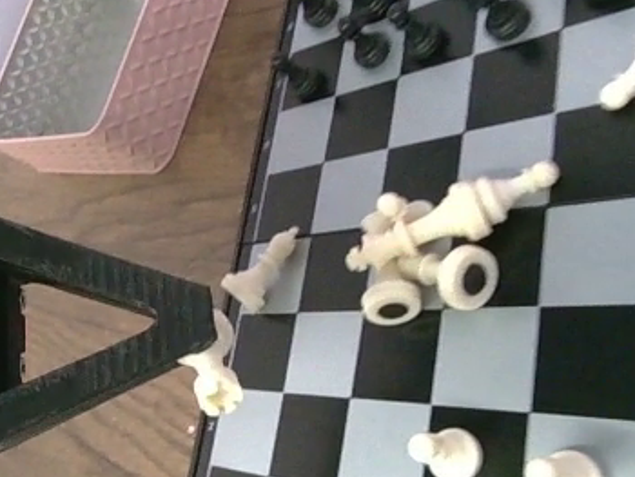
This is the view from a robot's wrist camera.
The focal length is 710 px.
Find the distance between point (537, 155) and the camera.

Looks like 23.9cm.

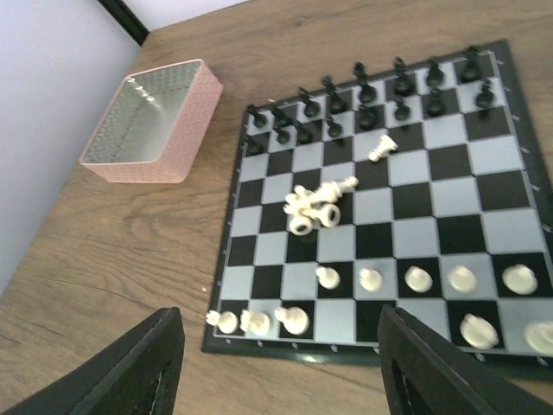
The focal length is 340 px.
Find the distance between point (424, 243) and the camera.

Looks like 25.6cm.

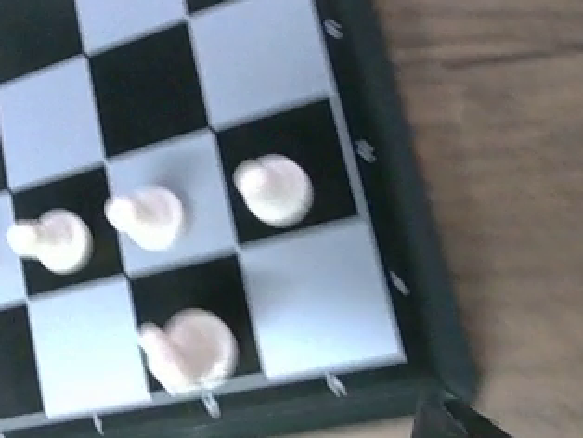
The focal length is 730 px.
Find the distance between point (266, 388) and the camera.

Looks like 17.9cm.

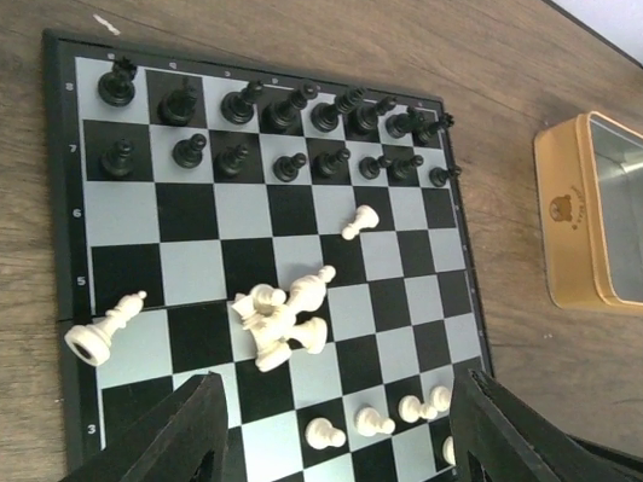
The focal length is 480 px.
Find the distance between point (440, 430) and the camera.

Looks like 31.4cm.

